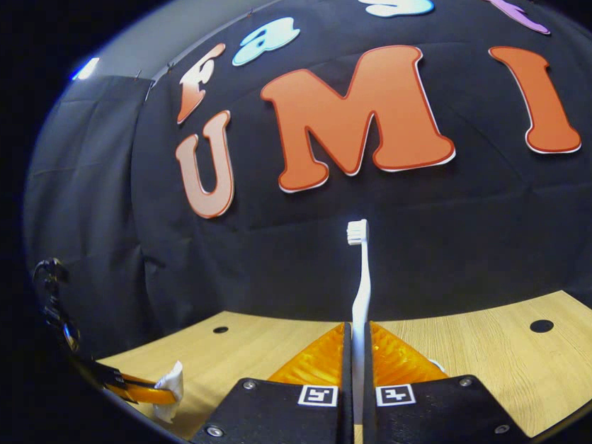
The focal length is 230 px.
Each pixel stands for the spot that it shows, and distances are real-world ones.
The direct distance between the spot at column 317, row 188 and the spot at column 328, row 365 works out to 0.444 m.
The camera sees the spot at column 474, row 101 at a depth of 0.271 m.
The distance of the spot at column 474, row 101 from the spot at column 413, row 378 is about 0.490 m.
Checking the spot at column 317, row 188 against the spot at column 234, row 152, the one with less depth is the spot at column 317, row 188.
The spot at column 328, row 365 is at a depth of 0.086 m.
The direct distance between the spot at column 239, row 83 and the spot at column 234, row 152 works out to 0.240 m.
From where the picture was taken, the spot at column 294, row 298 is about 0.642 m away.
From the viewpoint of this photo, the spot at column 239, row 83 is 0.528 m away.
